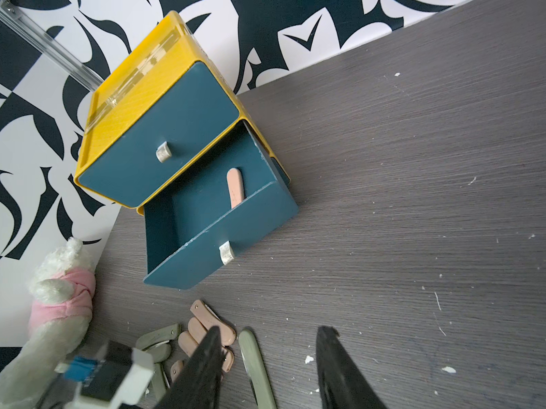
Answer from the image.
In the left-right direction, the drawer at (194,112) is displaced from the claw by 3.5 inches left.
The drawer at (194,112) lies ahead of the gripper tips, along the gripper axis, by 7.7 inches.
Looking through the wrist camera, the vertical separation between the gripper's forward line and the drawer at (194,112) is 2.4 inches up.
